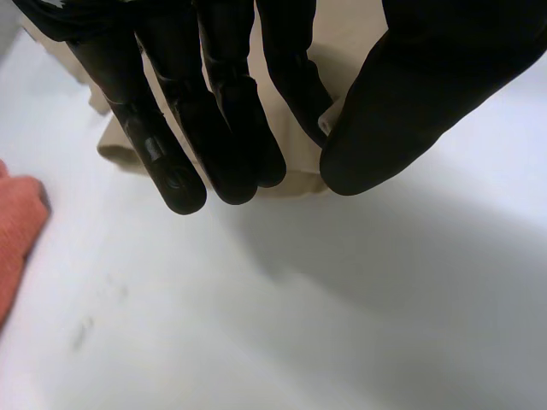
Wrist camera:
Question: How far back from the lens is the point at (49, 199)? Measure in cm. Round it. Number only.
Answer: 33

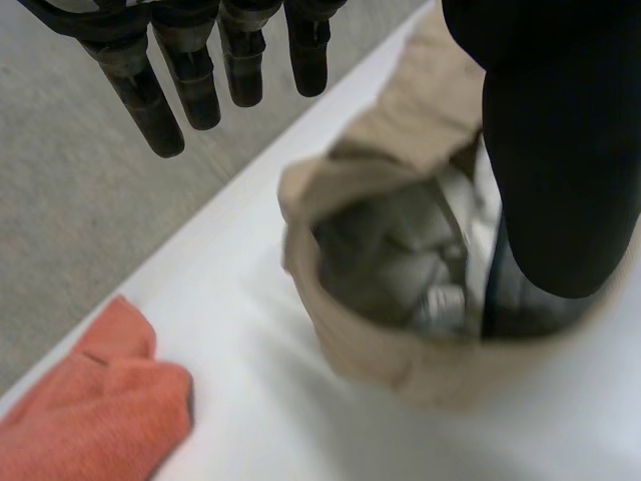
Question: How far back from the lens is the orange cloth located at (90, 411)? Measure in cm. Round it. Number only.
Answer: 30

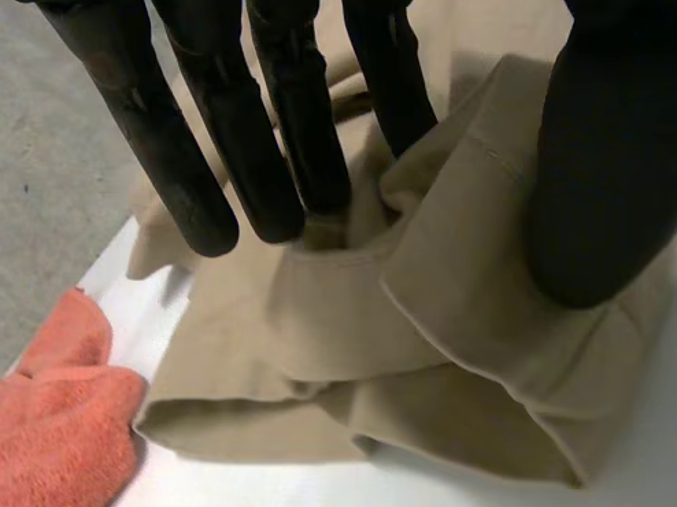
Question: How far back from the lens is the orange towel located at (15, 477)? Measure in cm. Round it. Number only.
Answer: 24

